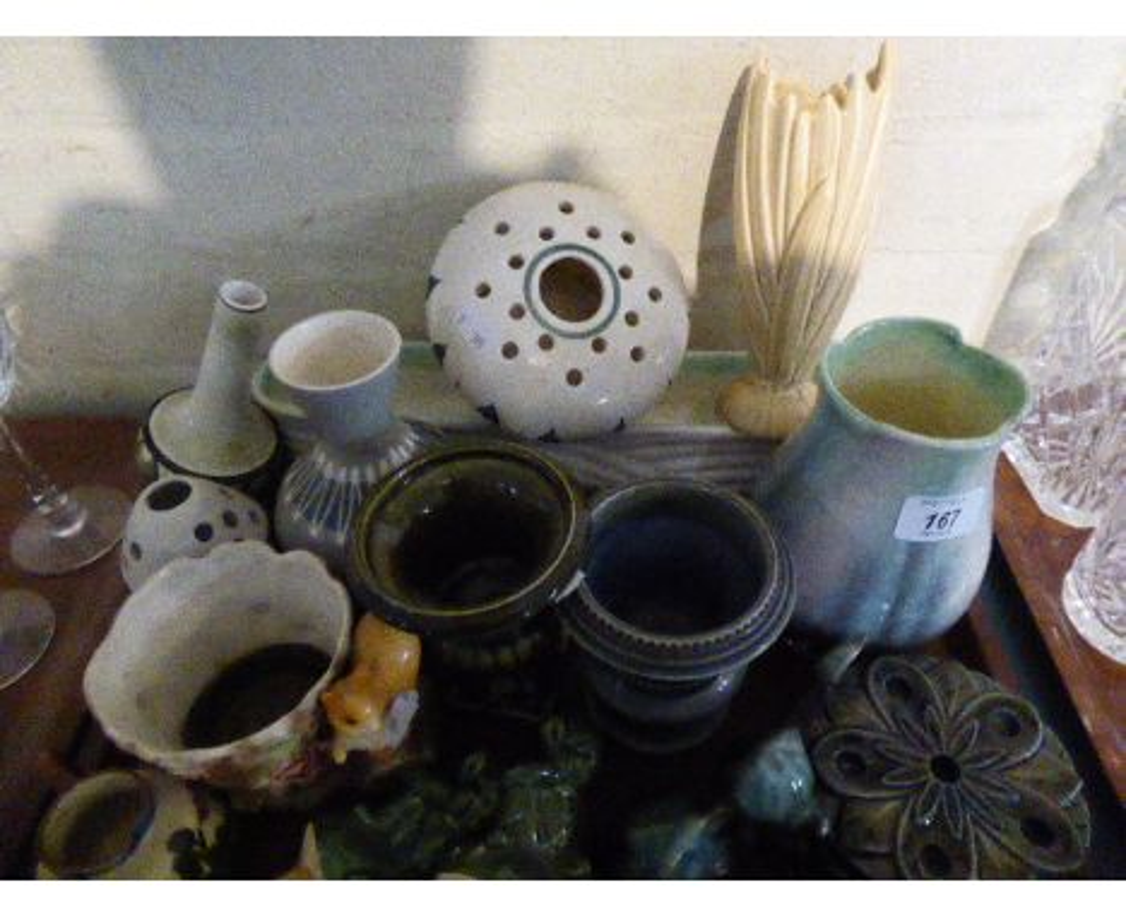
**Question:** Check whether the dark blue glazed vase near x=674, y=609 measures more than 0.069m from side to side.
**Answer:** yes

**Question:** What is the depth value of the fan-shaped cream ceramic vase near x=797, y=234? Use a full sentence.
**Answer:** The fan-shaped cream ceramic vase near x=797, y=234 has a depth from the camera of 0.519m.

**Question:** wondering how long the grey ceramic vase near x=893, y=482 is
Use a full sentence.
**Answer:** In real life, the grey ceramic vase near x=893, y=482 is about 0.149m long.

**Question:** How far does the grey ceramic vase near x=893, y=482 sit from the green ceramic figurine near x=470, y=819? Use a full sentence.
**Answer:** In the real scene, the green ceramic figurine near x=470, y=819 and the grey ceramic vase near x=893, y=482 are separated by 0.232m, point to point.

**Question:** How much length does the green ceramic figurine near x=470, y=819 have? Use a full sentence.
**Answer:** The true length of the green ceramic figurine near x=470, y=819, not its pixel size, is 0.117m.

